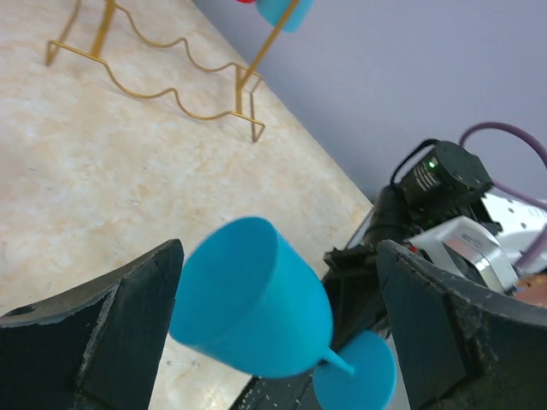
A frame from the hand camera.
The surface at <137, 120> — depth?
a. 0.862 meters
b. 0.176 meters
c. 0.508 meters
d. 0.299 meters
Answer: c
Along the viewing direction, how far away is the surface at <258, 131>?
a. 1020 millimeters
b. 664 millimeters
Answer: b
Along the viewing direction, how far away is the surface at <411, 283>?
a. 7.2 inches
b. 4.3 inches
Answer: b
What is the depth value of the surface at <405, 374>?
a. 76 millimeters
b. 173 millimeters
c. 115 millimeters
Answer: c
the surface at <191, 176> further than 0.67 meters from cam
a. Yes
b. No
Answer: b
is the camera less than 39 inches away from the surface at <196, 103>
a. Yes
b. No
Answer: a
